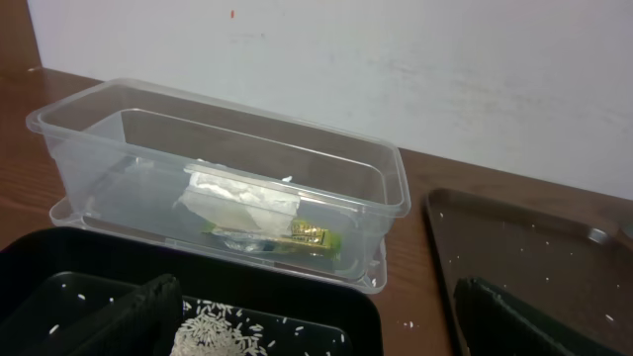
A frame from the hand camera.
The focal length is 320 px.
The brown tray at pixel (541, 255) lies ahead of the gripper tips, along the gripper axis, by 257 millimeters.
To line the gripper up with the brown tray, it needs to move 289 millimeters right.
